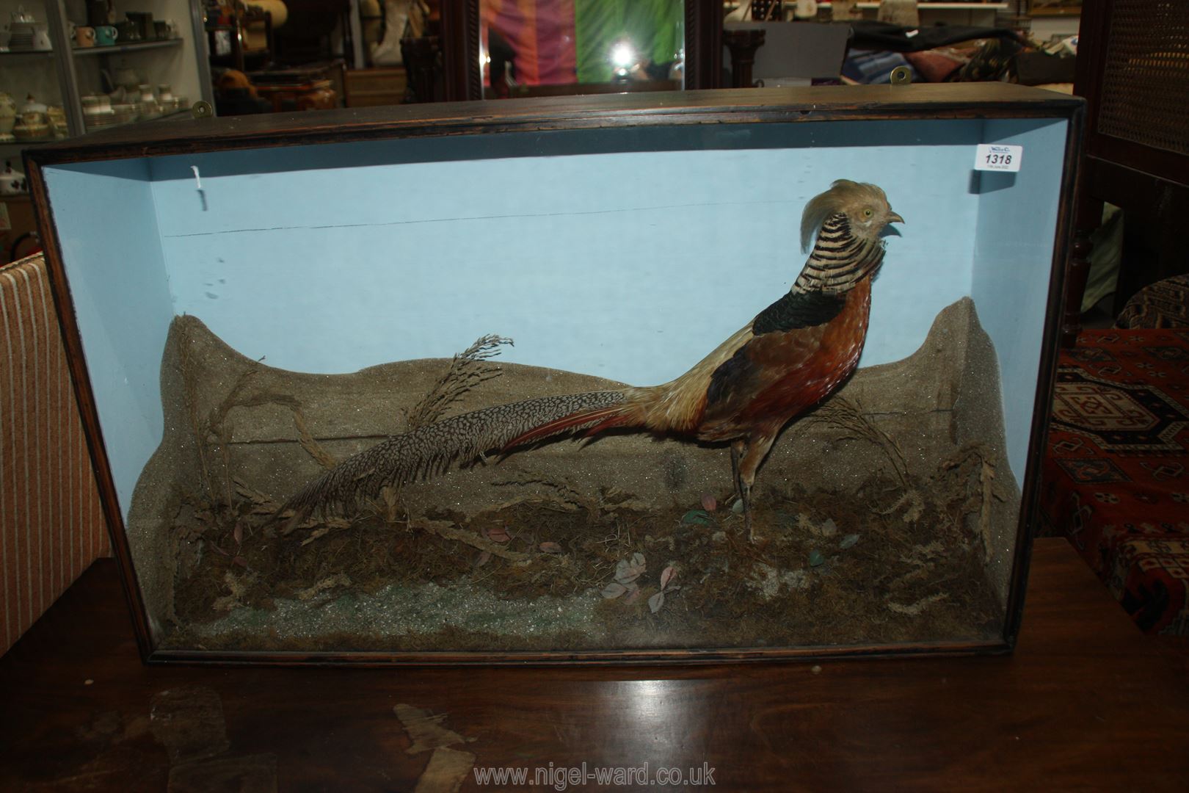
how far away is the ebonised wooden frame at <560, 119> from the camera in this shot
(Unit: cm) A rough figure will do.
around 108 centimetres

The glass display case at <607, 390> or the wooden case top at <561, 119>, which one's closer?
the wooden case top

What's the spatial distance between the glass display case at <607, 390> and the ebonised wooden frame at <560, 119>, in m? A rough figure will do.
around 0.39 metres

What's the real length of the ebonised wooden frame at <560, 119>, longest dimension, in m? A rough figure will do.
around 0.93 metres

